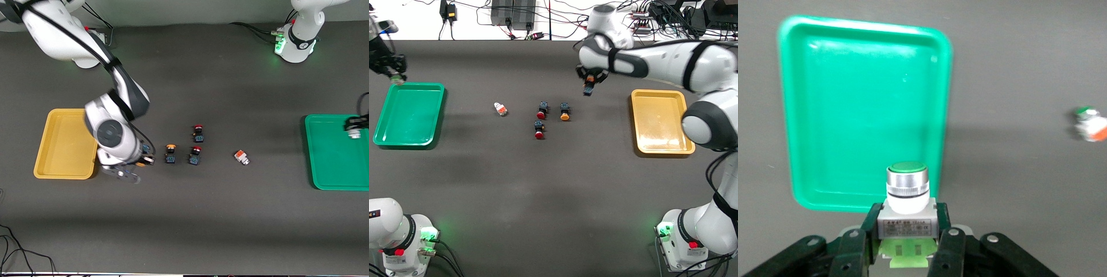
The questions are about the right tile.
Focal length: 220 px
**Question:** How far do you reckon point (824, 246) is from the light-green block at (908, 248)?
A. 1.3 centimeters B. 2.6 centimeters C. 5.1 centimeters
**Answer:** C

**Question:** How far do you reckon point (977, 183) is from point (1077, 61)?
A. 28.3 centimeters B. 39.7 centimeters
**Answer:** A

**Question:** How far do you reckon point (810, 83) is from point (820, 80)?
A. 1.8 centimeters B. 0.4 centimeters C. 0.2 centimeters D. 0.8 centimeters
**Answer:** A

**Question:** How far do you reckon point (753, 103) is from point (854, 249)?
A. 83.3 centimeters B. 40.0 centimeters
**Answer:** B

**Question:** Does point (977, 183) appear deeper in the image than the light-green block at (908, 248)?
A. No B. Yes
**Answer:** B

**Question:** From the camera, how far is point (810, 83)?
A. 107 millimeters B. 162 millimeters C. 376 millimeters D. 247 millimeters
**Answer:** C

